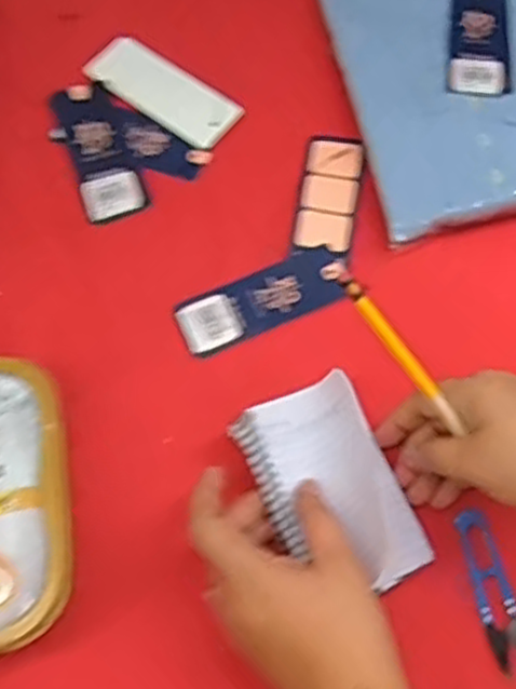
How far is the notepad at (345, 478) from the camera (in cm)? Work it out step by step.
Edges: (284, 396), (380, 594)
Actual span ≈ 13.8 cm
Apparent span = √((380 − 284)² + (594 − 396)²) = 220 px
Focal length ≈ 820 px
Depth = focal length × actual span ÷ apparent span = 820 × 13.8 ÷ 220 = 51.4 cm
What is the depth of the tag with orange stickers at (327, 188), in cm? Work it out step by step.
Edges: (337, 137), (320, 247)
Actual span ≈ 8.4 cm
Apparent span = √((337 − 320)² + (247 − 137)²) = 111 px
Depth = focal length × actual span ÷ apparent span = 820 × 8.4 ÷ 111 = 62.1 cm
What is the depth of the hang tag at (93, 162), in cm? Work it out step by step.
Edges: (66, 89), (123, 217)
Actual span ≈ 10.6 cm
Apparent span = √((123 − 66)² + (217 − 89)²) = 140 px
Depth = focal length × actual span ÷ apparent span = 820 × 10.6 ÷ 140 = 62.1 cm
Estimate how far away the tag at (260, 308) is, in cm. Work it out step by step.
Edges: (180, 332), (348, 262)
Actual span ≈ 12.8 cm
Apparent span = √((348 − 180)² + (332 − 262)²) = 182 px
Depth = focal length × actual span ÷ apparent span = 820 × 12.8 ÷ 182 = 57.7 cm
